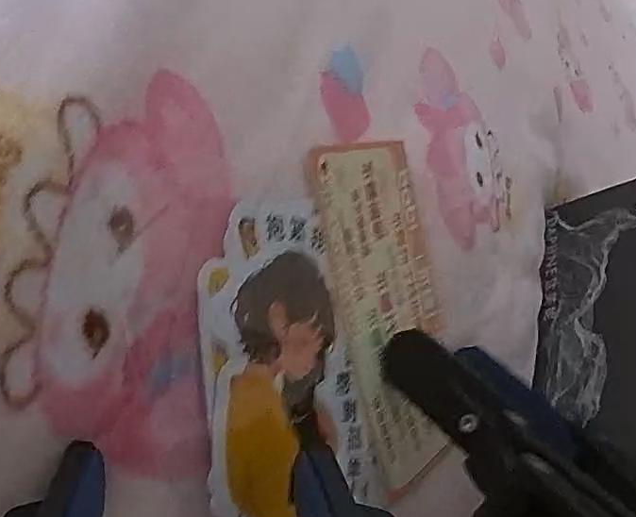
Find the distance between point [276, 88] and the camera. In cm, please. around 15.4 cm
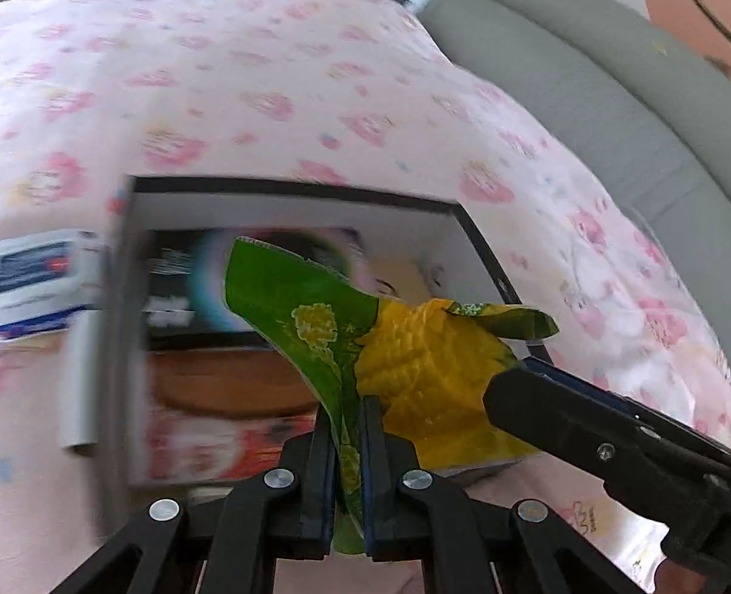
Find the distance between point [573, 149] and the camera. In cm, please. around 61.9 cm
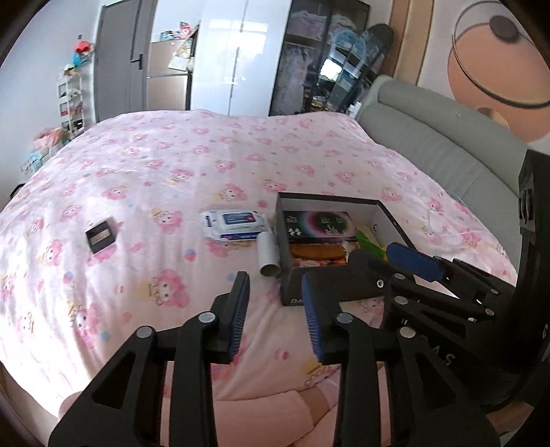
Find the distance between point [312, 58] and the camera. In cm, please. around 156.2 cm
